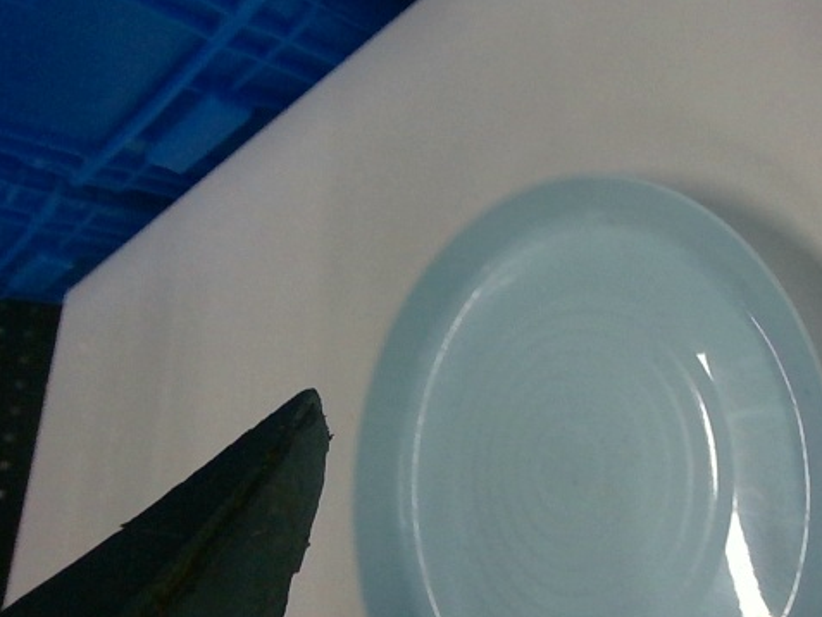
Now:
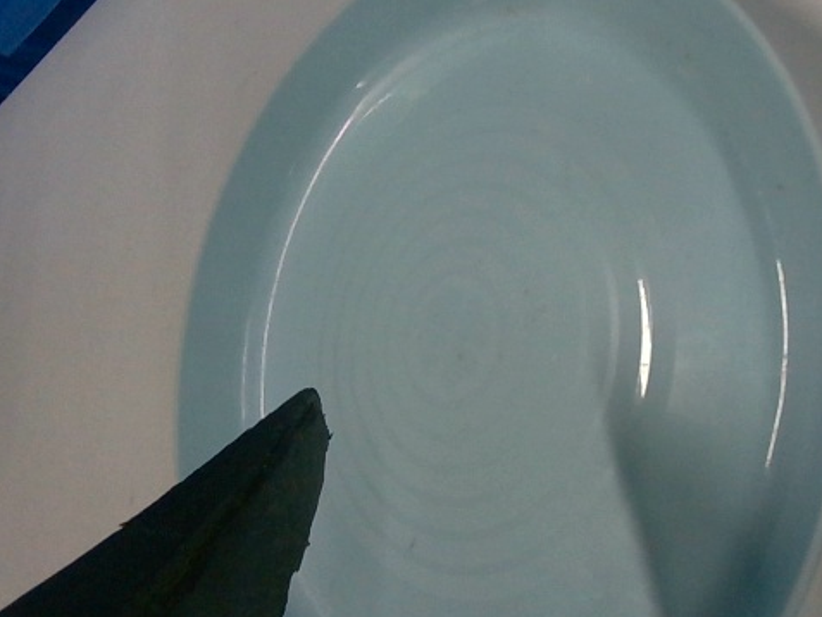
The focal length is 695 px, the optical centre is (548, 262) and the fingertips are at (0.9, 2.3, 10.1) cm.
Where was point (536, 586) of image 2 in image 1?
out of view
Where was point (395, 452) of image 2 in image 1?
[525, 552]
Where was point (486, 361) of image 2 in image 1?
[595, 488]
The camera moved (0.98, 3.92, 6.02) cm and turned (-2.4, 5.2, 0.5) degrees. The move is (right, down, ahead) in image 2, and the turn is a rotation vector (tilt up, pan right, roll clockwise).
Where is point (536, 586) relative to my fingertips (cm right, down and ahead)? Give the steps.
Same point in image 1: out of view, so can't triangulate
Estimated depth ≈ 13.6 cm
Right of the camera = (x − centre x) × depth ÷ focal length = (536 − 548) × 13.6 ÷ 695 = -0.2 cm
Down from the camera = (y − centre y) × depth ÷ focal length = (586 − 262) × 13.6 ÷ 695 = 6.3 cm
From the fingertips = (right, down, depth) − fingertips = (-0.2, 6.3, 13.6) − (0.9, 2.3, 10.1) = (-1.1, 4.0, 3.5) cm
Between the fingers? no
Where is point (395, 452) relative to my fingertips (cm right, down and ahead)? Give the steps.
Same point in image 1: (525, 552)
Lens distortion: small
With the camera's turn undone = (525, 552) rotated by (2.4, -5.2, -0.5) degrees = (465, 521)
Disparity in x = 465 − 395 = 70 px
Pixels from centre = 465 − 548 = -83 px
Depth = (focal length × move right − pixels from centre × move ahead) ÷ disparity = (695 × 0.98 − (-83) × 6.02) ÷ 70 = (681.1 − (-499.66)) ÷ 70 = 1180.76 ÷ 70 = 16.9 cm
Right of the camera = (x − centre x) × depth ÷ focal length = (395 − 548) × 16.9 ÷ 695 = -3.7 cm
Down from the camera = (y − centre y) × depth ÷ focal length = (452 − 262) × 16.9 ÷ 695 = 4.6 cm
From the fingertips = (right, down, depth) − fingertips = (-3.7, 4.6, 16.9) − (0.9, 2.3, 10.1) = (-4.6, 2.3, 6.8) cm
Between the fingers? no
